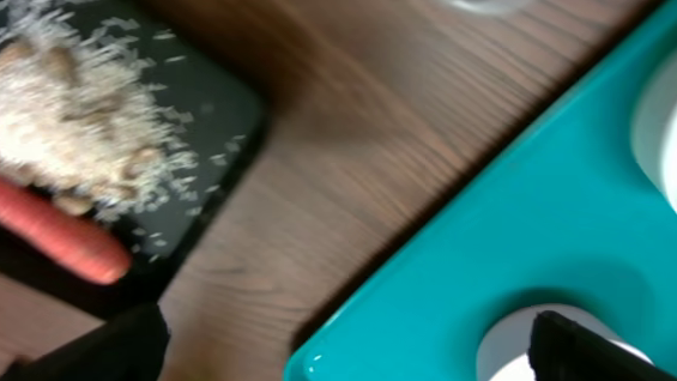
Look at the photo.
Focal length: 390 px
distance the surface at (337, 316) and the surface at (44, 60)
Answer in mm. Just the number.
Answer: 234
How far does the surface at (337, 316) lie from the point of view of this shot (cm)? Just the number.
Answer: 28.1
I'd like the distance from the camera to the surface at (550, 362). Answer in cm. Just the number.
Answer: 8.6
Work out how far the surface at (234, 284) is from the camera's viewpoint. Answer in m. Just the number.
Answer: 0.291
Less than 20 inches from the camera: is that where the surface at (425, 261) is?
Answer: yes
